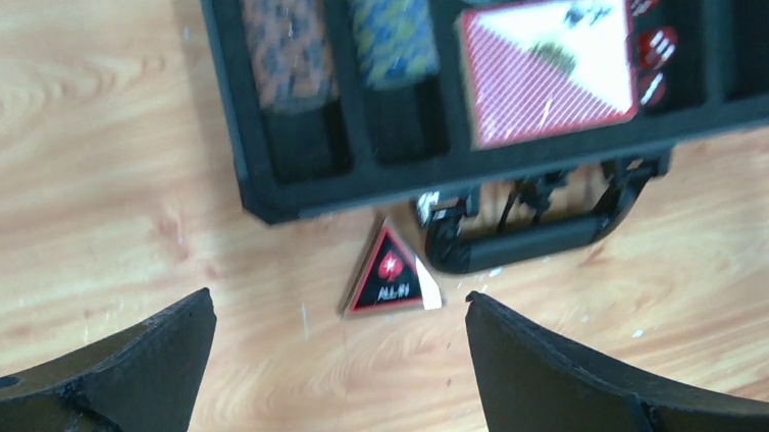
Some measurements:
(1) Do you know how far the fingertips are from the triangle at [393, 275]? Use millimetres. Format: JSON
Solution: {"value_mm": 135}
